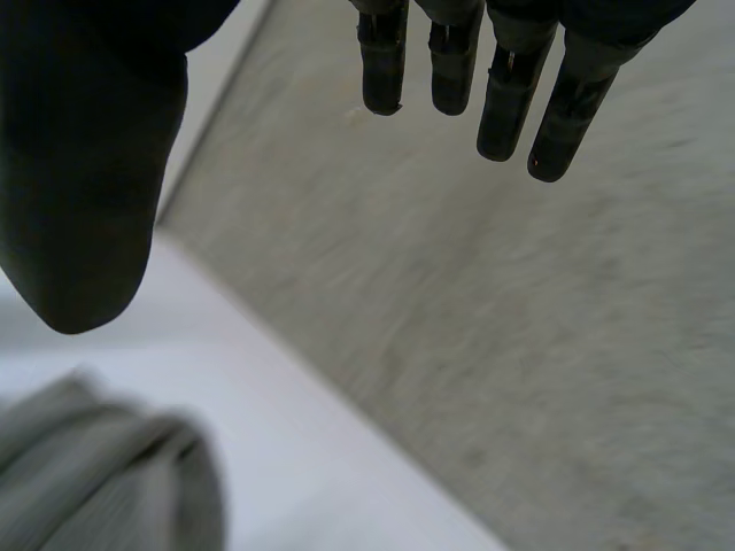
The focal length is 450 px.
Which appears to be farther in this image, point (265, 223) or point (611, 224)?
point (265, 223)

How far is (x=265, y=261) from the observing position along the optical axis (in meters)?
0.850

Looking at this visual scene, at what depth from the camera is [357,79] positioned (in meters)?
0.790

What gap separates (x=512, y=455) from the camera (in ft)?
2.079

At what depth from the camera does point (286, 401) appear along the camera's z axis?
66.5 cm

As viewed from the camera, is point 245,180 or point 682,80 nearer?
point 682,80

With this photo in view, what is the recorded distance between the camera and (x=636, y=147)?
0.593 meters

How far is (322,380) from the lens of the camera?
2.539 ft

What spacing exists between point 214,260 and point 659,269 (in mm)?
756

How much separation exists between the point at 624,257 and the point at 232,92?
2.540 feet

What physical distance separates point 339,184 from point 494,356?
385 mm

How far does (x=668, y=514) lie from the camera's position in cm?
54.9

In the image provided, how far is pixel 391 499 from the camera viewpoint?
592 mm

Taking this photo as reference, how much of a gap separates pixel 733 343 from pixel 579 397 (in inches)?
7.31

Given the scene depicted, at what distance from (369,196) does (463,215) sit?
165mm

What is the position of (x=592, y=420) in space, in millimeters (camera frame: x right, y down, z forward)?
(302, 197, 594)

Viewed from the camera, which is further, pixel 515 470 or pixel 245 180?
pixel 245 180

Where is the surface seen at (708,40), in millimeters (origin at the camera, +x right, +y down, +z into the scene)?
(435, -292, 567)

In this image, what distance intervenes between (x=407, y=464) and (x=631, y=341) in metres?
0.359

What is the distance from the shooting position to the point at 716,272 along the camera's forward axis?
0.546 m

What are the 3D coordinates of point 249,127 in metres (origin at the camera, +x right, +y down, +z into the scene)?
(-0.224, -0.284, 0.891)
